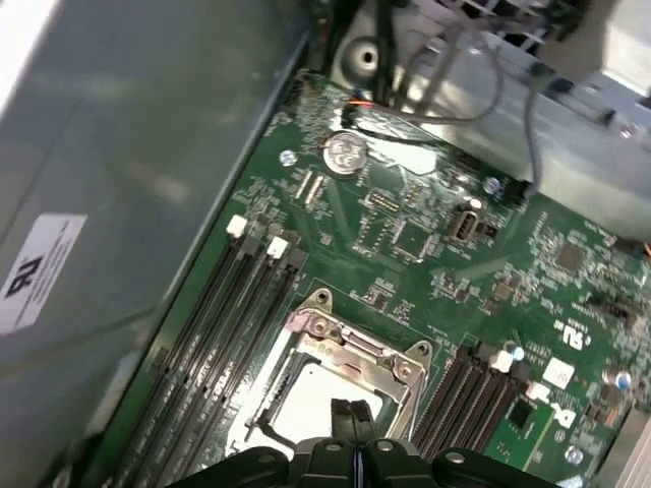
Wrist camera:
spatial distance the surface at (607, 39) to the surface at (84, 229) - 15.3 cm.
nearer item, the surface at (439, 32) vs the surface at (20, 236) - The surface at (20, 236).
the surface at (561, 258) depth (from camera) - 19.9 cm.
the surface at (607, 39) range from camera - 11.6 cm.
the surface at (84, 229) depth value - 9.8 cm.
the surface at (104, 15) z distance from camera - 6.8 cm.
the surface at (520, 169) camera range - 21.2 cm.
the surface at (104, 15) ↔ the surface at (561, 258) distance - 20.8 cm.
